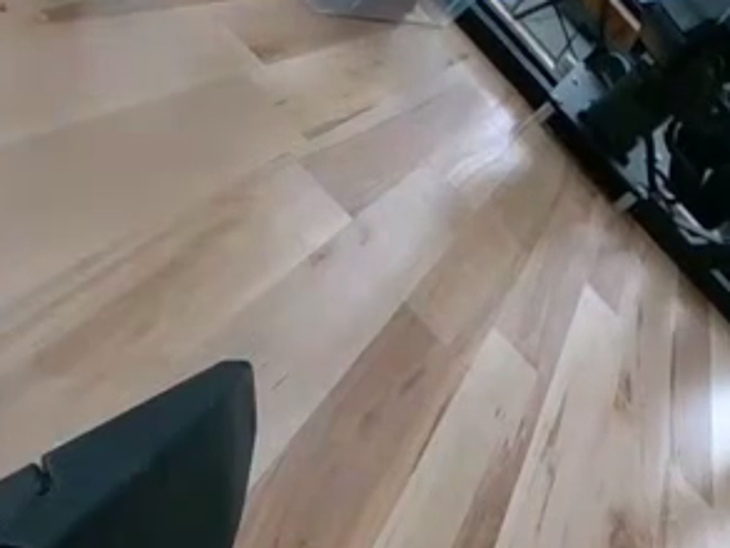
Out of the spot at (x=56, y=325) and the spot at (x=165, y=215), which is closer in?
The spot at (x=56, y=325).
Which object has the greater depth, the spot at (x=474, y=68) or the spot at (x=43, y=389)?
The spot at (x=474, y=68).
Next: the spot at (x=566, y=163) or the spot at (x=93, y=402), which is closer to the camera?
The spot at (x=93, y=402).
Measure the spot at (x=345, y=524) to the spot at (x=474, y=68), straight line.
0.542 meters.
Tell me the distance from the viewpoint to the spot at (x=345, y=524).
0.281 meters.
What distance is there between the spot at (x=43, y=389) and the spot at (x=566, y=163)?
0.601 meters.
